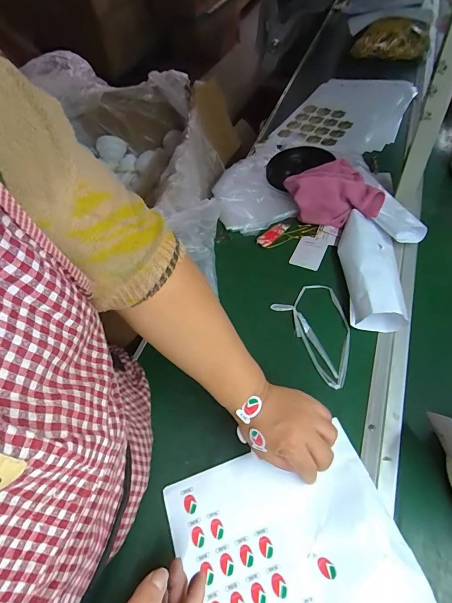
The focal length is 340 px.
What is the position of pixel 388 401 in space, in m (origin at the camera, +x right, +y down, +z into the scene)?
(0.204, 0.125, 0.431)

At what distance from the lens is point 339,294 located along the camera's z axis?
53.7cm

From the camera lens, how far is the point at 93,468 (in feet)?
0.780

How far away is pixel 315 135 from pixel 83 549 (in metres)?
0.872

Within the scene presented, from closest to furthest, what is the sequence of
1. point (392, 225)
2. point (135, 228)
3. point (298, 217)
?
point (135, 228), point (392, 225), point (298, 217)

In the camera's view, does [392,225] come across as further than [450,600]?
Yes

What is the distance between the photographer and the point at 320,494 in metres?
0.384

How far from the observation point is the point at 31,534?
0.205 m

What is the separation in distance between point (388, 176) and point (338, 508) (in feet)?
1.993

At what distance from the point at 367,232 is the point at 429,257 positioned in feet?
0.450

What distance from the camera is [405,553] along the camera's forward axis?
13.45 inches

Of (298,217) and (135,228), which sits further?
(298,217)

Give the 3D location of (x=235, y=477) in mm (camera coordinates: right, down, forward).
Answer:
(11, 209, 409)

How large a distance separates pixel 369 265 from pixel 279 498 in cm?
34.0

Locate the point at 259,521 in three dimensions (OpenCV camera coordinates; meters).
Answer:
(0.037, 0.242, 0.377)

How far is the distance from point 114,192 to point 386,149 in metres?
0.717

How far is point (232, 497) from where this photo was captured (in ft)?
1.297

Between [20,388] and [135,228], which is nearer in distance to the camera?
[20,388]

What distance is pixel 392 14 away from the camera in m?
1.016

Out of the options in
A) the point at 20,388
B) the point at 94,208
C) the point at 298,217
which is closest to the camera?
the point at 20,388

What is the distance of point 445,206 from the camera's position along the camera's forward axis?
65.9 centimetres

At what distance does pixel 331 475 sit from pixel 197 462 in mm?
160

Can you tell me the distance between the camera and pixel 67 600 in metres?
0.257
